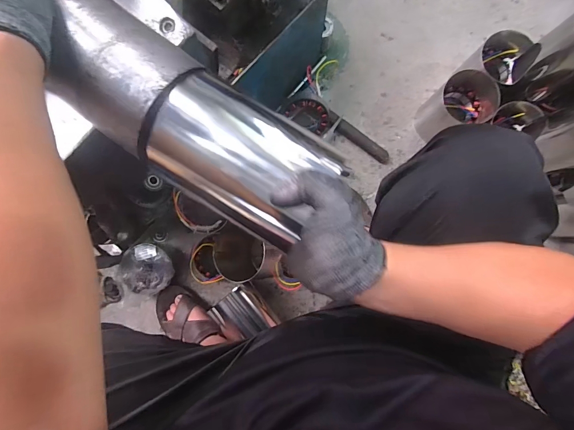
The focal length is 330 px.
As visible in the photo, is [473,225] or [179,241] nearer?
[473,225]

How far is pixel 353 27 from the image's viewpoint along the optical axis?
0.871 metres

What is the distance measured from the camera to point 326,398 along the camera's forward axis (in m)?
0.285

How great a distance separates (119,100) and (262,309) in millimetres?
574

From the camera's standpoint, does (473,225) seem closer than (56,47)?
No

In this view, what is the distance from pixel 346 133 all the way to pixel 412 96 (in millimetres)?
209

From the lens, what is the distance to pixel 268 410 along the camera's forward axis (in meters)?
0.294

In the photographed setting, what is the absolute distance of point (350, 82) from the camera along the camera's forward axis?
85.0 cm

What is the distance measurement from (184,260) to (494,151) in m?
0.718

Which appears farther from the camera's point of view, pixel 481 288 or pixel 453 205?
pixel 453 205

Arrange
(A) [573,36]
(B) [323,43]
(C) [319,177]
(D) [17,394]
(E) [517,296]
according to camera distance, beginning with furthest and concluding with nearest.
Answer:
1. (B) [323,43]
2. (A) [573,36]
3. (E) [517,296]
4. (C) [319,177]
5. (D) [17,394]

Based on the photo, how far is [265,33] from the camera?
59.6cm

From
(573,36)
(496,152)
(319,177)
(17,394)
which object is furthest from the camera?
(573,36)

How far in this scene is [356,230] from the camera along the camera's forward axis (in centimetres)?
25.5

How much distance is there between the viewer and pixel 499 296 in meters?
0.288

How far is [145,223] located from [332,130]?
0.514m

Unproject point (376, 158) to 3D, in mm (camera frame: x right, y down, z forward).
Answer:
(230, -144, 838)

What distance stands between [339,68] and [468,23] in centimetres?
38.1

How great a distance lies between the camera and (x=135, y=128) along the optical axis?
29.9 centimetres

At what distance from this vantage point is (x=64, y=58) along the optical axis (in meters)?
0.294

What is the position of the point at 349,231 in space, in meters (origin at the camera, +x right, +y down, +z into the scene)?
(0.048, 0.013, 0.250)

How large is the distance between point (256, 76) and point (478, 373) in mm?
603

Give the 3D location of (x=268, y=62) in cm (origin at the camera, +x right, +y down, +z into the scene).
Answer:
(-3.6, -30.1, 64.3)
